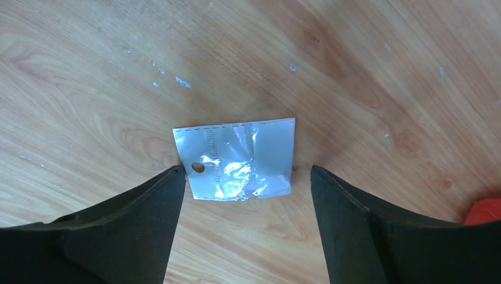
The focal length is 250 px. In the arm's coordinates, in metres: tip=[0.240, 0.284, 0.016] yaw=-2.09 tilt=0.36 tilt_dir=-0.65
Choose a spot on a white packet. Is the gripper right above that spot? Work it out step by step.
White packet: at (242, 151)
Going straight down, the gripper lands at: (237, 171)
Error right in the picture ≈ 0.003 m
Error up in the picture ≈ 0.013 m
Picture right, in the arm's axes = (cos(yaw), sin(yaw)) = (cos(-2.09), sin(-2.09)) = (-0.496, -0.868)
Picture up, in the arm's axes = (-sin(yaw), cos(yaw)) = (0.868, -0.496)
Move = error right * picture right + error up * picture up = 0.003 * (-0.496, -0.868) + 0.013 * (0.868, -0.496) = (0.010, -0.009) m
Target = tip + move = (0.240, 0.284) + (0.010, -0.009) = (0.250, 0.275) m
Length of the move = sqrt(0.010^2 + (-0.009)^2) = 0.013 m
Lined up (within 0.02 m)? 0.013 < 0.02, so yes
